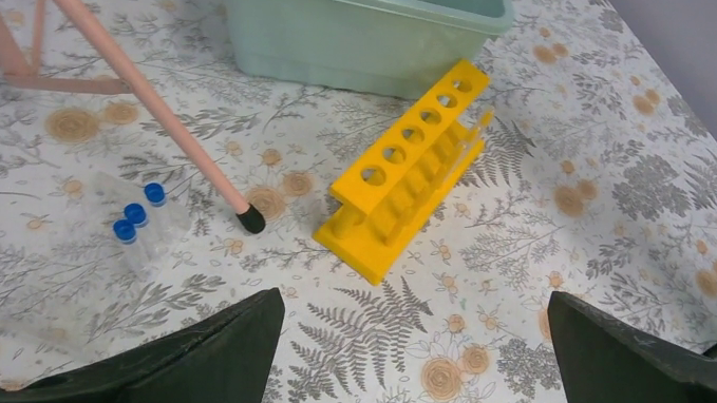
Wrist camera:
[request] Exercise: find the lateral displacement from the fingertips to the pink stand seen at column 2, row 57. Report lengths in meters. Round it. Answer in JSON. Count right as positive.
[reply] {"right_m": -0.32}
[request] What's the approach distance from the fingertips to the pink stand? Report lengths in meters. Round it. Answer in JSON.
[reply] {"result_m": 0.25}
